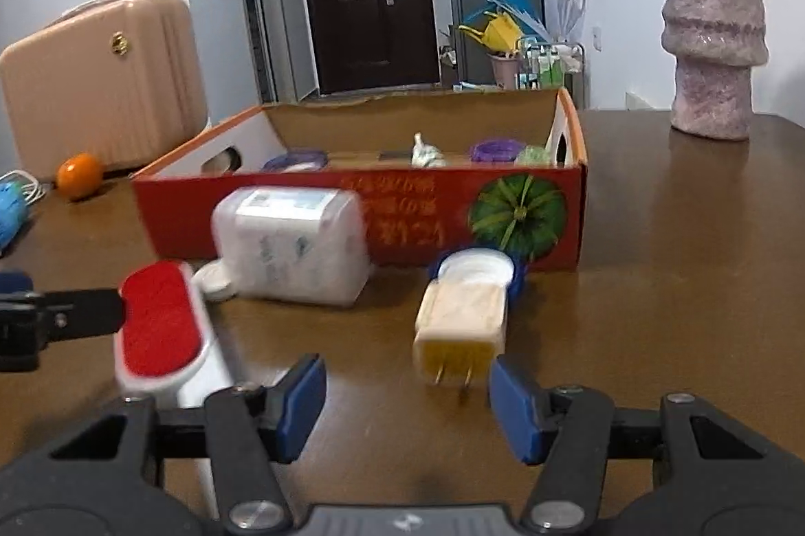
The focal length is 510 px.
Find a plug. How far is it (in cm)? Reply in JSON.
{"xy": [464, 323], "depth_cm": 22.6}
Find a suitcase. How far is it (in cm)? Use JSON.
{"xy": [103, 79], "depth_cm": 56.6}
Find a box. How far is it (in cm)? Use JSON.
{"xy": [395, 222], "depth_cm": 32.1}
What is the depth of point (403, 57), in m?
4.72
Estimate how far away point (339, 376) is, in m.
0.25
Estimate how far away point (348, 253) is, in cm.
29.2
